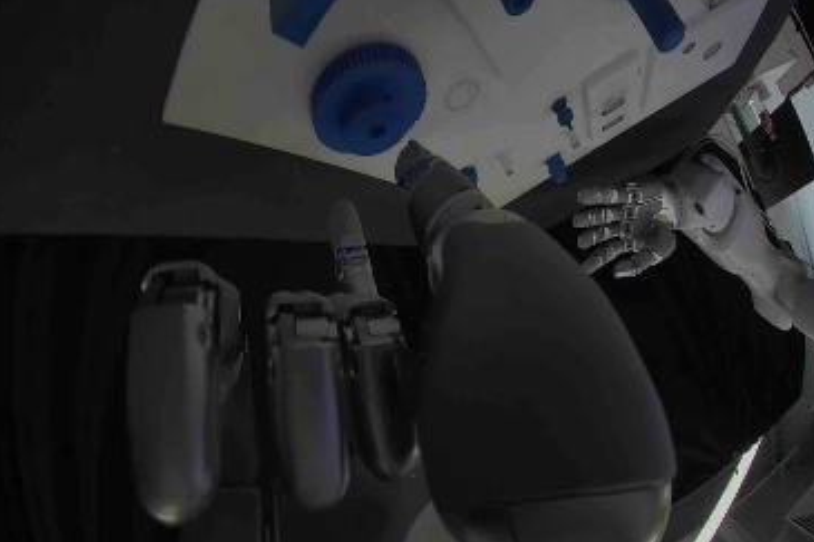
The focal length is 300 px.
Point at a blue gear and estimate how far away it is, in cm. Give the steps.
Position in the image: (366, 97)
Opposite edges: (367, 45), (367, 155)
Apparent span = 155 - 45 = 110 px
Physical span ~ 4.6 cm
Depth = focal length * physical span / apparent span = 300 * 4.6 / 110 = 12.5 cm
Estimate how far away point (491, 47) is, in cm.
13.3
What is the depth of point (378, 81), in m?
0.12
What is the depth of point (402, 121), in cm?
14.7
